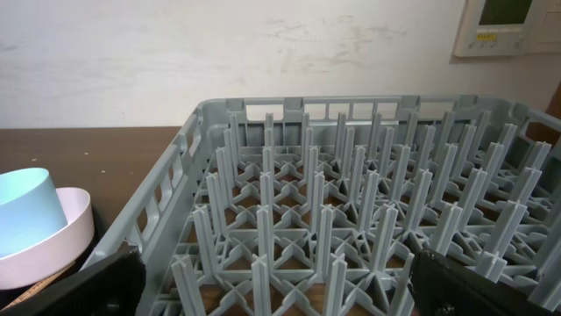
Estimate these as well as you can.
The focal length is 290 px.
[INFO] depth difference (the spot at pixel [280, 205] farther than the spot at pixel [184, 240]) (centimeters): 5.3
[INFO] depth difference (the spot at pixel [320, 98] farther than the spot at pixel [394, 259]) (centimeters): 16.1
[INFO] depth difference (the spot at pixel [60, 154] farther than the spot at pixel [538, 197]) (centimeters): 15.1
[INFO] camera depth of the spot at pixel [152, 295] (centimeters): 24.6
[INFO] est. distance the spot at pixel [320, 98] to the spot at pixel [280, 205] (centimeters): 18.7
